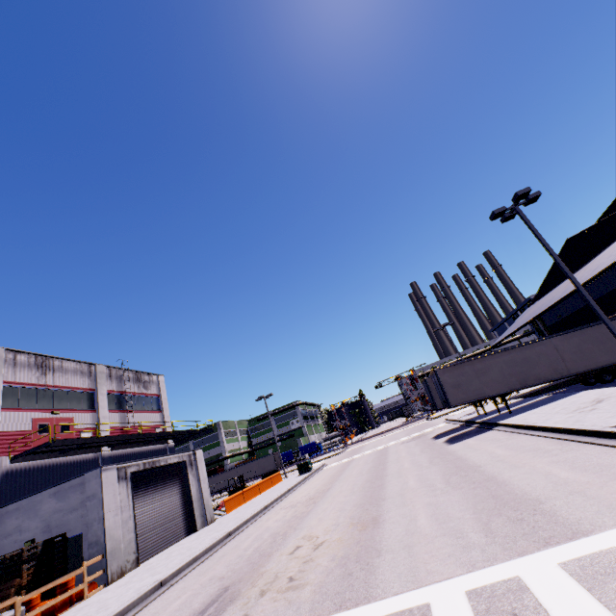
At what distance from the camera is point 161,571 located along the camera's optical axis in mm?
12492

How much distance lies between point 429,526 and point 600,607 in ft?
15.1

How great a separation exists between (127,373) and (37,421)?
9.66m

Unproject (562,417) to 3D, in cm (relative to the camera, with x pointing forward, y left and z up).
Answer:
(1305, -1079, -463)

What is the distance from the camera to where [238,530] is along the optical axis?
16.2 meters

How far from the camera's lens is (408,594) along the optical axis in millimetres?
5191

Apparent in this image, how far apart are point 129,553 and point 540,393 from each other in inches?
1492

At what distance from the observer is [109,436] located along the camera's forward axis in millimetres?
22297

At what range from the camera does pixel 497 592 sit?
14.6ft

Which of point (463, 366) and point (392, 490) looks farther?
point (463, 366)

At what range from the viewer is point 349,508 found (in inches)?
487

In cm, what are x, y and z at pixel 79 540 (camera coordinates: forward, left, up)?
(1475, 1095, -1113)

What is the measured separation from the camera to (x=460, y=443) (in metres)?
17.8

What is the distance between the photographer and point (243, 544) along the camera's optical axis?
43.1ft

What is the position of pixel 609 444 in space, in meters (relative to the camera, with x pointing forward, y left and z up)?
(8.44, -8.27, -3.73)

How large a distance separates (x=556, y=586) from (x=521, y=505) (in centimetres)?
322

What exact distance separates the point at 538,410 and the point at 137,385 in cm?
3344

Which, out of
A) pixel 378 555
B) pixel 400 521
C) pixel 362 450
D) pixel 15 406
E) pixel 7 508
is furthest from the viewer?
pixel 362 450

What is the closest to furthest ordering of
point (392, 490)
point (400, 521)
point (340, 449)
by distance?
1. point (400, 521)
2. point (392, 490)
3. point (340, 449)

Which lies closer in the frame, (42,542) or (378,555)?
(378,555)

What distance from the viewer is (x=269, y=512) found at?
18625 mm

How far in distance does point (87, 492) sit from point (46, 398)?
11414 millimetres
